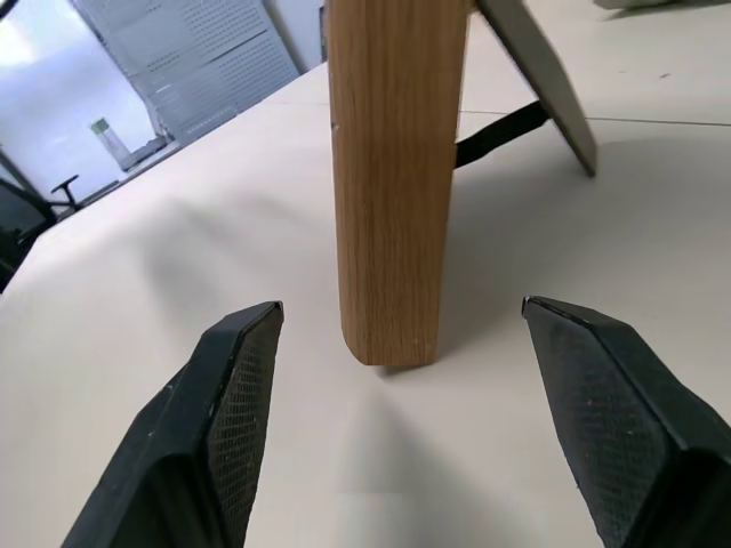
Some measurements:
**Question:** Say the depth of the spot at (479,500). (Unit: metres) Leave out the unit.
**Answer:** 0.110

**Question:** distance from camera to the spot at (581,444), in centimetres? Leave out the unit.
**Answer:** 7.8

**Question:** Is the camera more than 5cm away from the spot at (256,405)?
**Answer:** yep

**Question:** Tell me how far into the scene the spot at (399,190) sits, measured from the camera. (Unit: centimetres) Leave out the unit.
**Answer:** 12.4

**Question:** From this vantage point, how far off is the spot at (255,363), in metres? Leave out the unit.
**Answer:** 0.080

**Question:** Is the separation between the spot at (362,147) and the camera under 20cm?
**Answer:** yep

